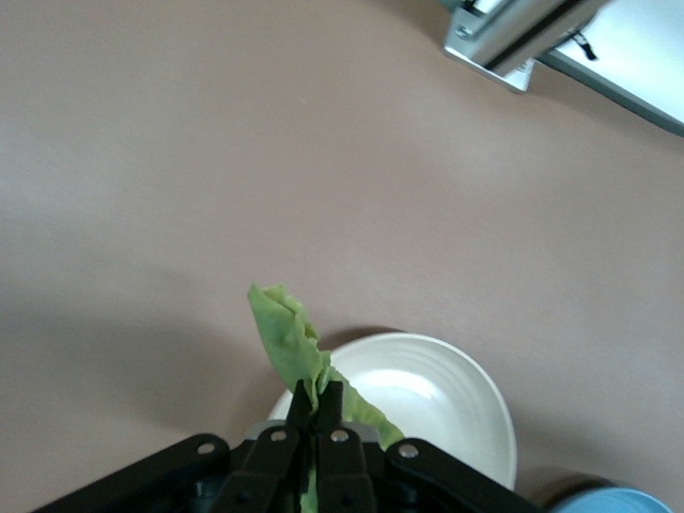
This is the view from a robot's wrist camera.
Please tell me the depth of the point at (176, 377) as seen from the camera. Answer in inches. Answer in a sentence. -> From where the picture was taken, the point at (176, 377) is about 10.8 inches away.
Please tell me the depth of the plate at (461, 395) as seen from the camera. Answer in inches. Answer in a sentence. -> From where the picture was taken, the plate at (461, 395) is about 12.4 inches away.
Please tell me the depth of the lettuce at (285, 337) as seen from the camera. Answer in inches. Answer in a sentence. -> From where the picture was taken, the lettuce at (285, 337) is about 6.1 inches away.
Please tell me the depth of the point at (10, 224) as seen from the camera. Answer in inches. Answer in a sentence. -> From where the picture was taken, the point at (10, 224) is about 10.0 inches away.
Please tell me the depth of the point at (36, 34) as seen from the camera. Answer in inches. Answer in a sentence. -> From where the picture was taken, the point at (36, 34) is about 10.3 inches away.
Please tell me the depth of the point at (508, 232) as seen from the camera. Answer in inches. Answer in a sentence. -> From where the picture was taken, the point at (508, 232) is about 13.7 inches away.
